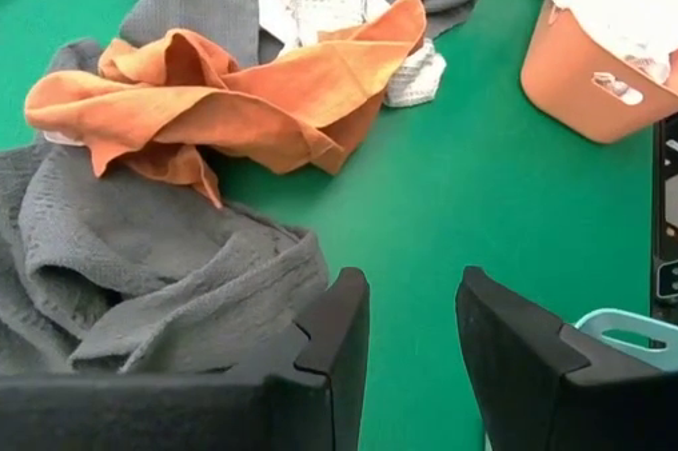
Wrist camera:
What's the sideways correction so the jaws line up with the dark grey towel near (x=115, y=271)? Left 15.5 centimetres.
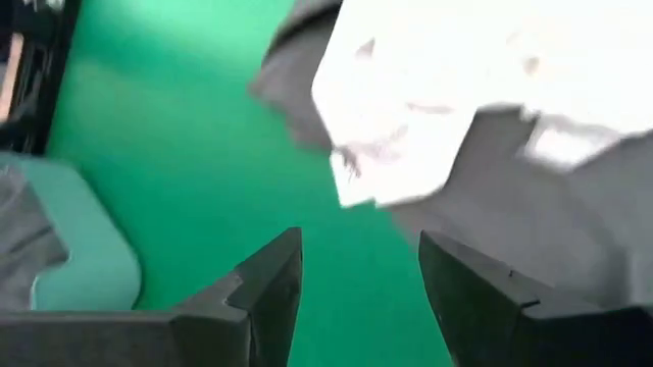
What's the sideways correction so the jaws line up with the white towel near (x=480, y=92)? Right 7.1 centimetres.
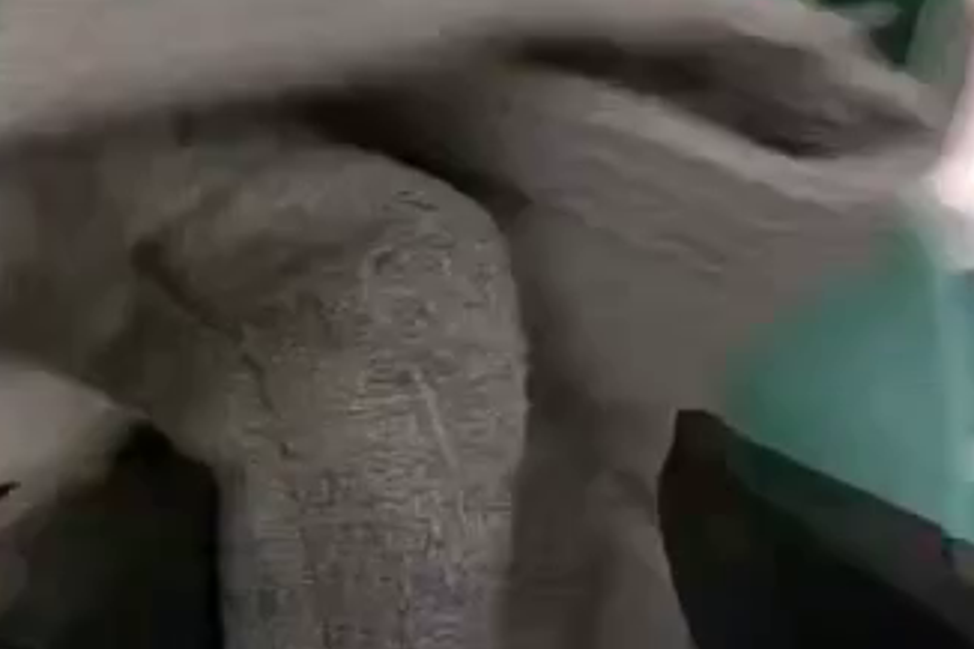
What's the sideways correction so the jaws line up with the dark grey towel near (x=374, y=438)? Left 0.8 centimetres.
